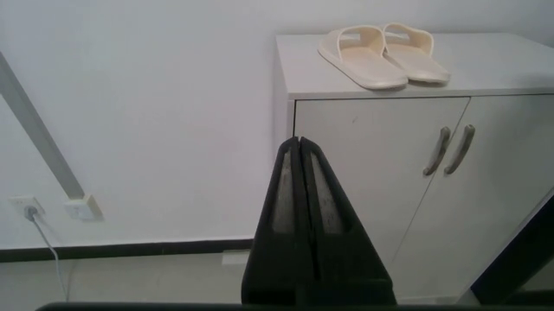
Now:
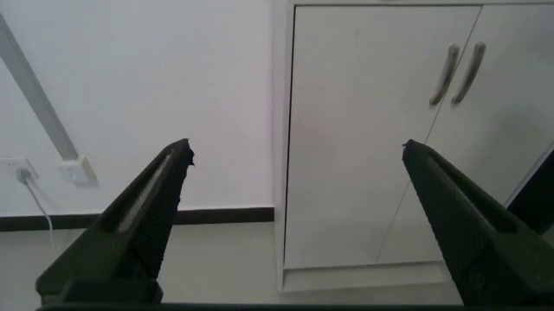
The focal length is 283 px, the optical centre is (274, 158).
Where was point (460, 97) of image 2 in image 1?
[453, 168]
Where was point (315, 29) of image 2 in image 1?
[315, 120]
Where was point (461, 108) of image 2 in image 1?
[454, 177]
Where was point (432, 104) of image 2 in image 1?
[426, 174]
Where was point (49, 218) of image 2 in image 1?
[54, 249]
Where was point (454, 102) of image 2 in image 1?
[447, 172]
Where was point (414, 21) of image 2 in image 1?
[408, 110]
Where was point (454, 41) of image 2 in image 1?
[445, 124]
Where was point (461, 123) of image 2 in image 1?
[453, 188]
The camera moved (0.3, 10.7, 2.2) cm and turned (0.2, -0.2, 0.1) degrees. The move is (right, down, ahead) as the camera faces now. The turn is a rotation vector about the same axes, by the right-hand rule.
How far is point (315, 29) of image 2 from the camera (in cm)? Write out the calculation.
Match in image 1: (315, 120)
Lens distortion: small
With the camera's turn undone = (315, 120) rotated by (-0.2, 0.2, -0.1) degrees = (316, 121)
Shift in y = 121 − 29 = 92 px
Pixels from centre = 121 − 158 = -37 px
Depth = (focal length × move down − pixels from centre × move ahead) / shift = (283 × 10.7 − (-37) × 2.2) / 92 = (3028.1 − (-81.4)) / 92 = 3109.5 / 92 = 33.8 cm
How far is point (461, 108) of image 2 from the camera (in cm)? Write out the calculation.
Match in image 1: (454, 177)
Lens distortion: small
With the camera's turn undone = (454, 177) rotated by (-0.2, 0.2, -0.1) degrees = (455, 178)
Shift in y = 178 − 108 = 70 px
Pixels from centre = 178 − 158 = 20 px
Depth = (focal length × move down − pixels from centre × move ahead) / shift = (283 × 10.7 − 20 × 2.2) / 70 = (3028.1 − 44) / 70 = 2984.1 / 70 = 42.6 cm
